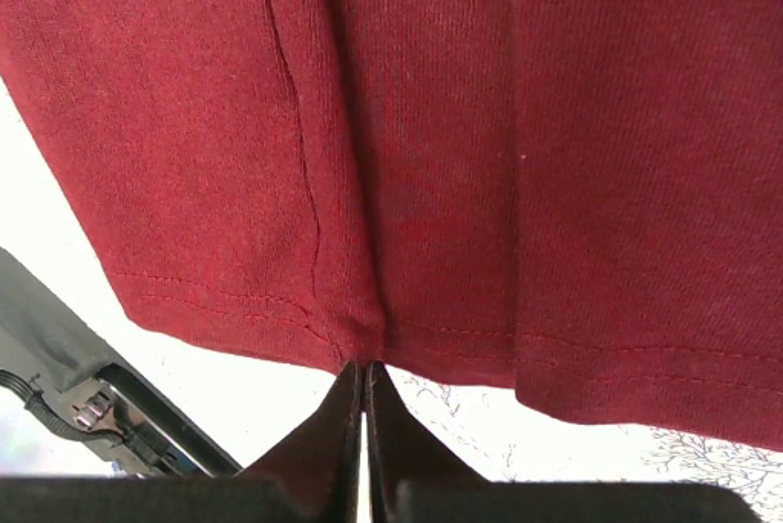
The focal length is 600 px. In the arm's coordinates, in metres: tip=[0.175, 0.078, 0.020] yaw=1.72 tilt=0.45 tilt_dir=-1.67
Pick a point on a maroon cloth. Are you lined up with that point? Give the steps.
Maroon cloth: pixel (538, 158)
Where the gripper would land: (378, 350)
Error right in the image ≈ 0.029 m
Error up in the image ≈ 0.065 m
Image right, in the arm's axes = (cos(yaw), sin(yaw)) = (cos(1.72), sin(1.72)) = (-0.149, 0.989)
Image up, in the arm's axes = (-sin(yaw), cos(yaw)) = (-0.989, -0.149)
Move = error right × image right + error up × image up = 0.029 × (-0.149, 0.989) + 0.065 × (-0.989, -0.149) = (-0.069, 0.019) m
New position = tip + move = (0.175, 0.078) + (-0.069, 0.019) = (0.106, 0.097) m
Length of the move = √((-0.069)² + 0.019²) = 0.072 m
Lined up (within 0.02 m)? 0.072 ≥ 0.02, so no
